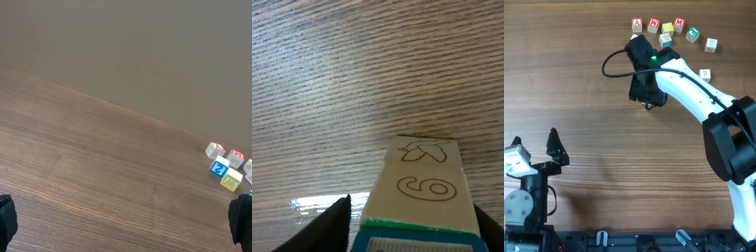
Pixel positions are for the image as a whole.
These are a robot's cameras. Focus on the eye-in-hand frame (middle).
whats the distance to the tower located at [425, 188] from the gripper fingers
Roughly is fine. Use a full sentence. Distance from the claw tips to the tower located at [425, 188] is estimated at 2 centimetres.
